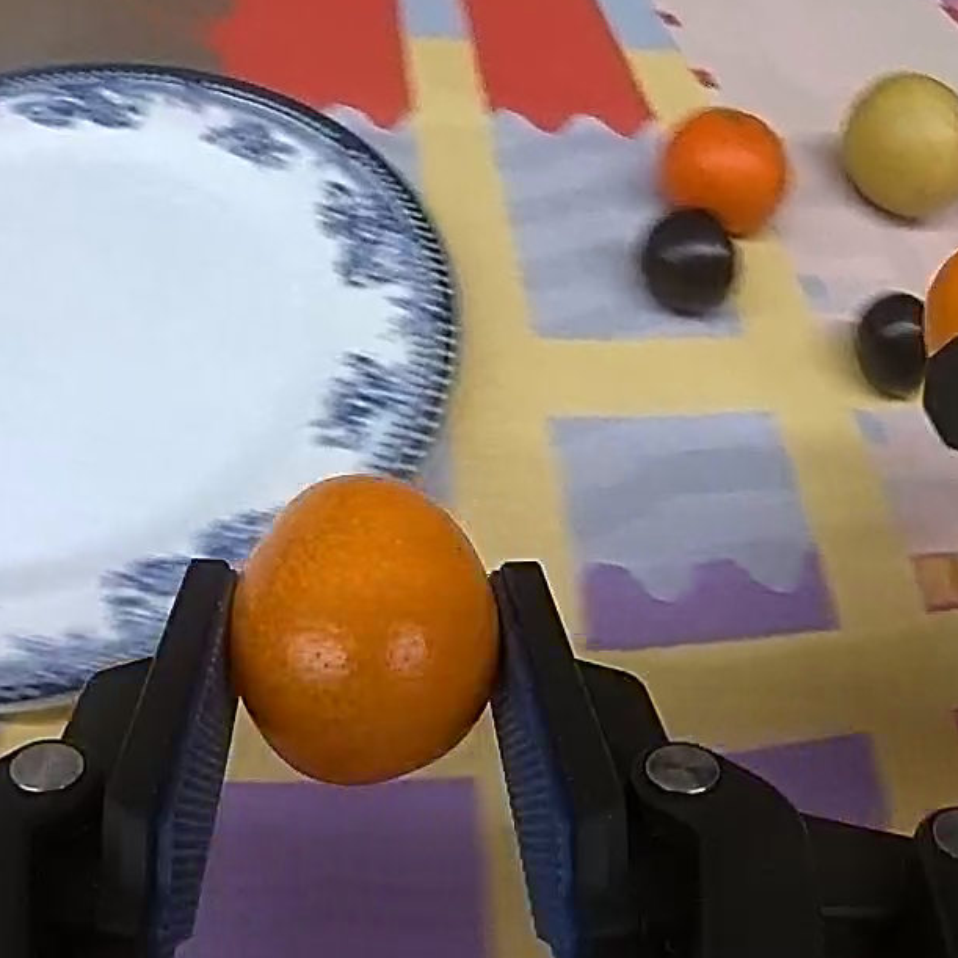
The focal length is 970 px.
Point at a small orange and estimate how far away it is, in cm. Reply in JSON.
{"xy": [359, 648], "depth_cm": 9.6}
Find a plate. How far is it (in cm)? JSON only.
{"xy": [29, 344], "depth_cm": 23.4}
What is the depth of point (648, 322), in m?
0.254
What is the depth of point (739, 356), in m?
0.247
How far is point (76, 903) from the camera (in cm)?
6.8
